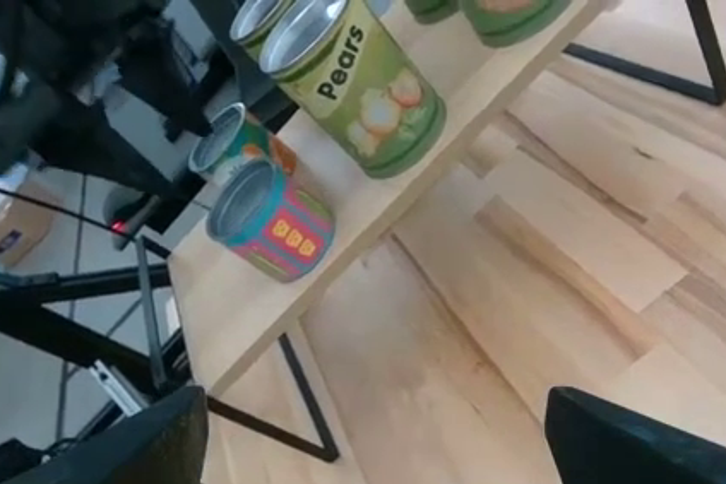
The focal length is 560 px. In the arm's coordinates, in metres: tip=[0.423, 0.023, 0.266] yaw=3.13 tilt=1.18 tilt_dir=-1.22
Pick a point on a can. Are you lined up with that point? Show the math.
Can: at (334, 60)
Spot straight below the gripper: below the picture
Gap right in the picture ≈ -0.040 m
Gap up in the picture ≈ 0.238 m
Picture right, in the arm's axes = (cos(yaw), sin(yaw)) = (cos(3.13), sin(3.13)) = (-1.000, 0.012)
Picture up, in the arm's axes = (-sin(yaw), cos(yaw)) = (-0.012, -1.000)
Move = gap right · picture right + gap up · picture up = -0.040 · (-1.000, 0.012) + 0.238 · (-0.012, -1.000) = (0.037, -0.238) m
Goal = tip + move = (0.423, 0.023) + (0.037, -0.238) = (0.460, -0.215) m
Distance to move = √(0.037² + (-0.238)²) = 0.241 m
Lined up (within 0.02 m)? 0.241 ≥ 0.02, so no
